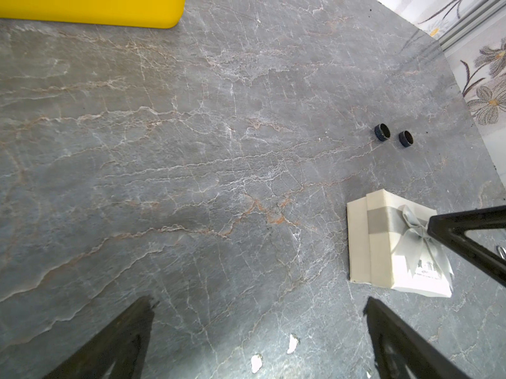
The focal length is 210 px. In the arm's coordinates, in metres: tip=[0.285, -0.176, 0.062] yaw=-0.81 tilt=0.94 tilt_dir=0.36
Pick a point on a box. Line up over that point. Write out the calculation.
Box: at (379, 226)
Spot straight below the gripper: (220, 297)
Error right in the image ≈ 0.121 m
Error up in the image ≈ 0.048 m
Image right, in the arm's axes = (cos(yaw), sin(yaw)) = (cos(-0.81), sin(-0.81)) = (0.689, -0.724)
Image up, in the arm's axes = (-sin(yaw), cos(yaw)) = (0.724, 0.689)
Move = error right * image right + error up * image up = 0.121 * (0.689, -0.724) + 0.048 * (0.724, 0.689) = (0.118, -0.055) m
New position = tip + move = (0.285, -0.176) + (0.118, -0.055) = (0.403, -0.231) m
Distance to move = sqrt(0.118^2 + (-0.055)^2) = 0.130 m
Lined up to begin with (within 0.02 m)? 0.130 >= 0.02, so no
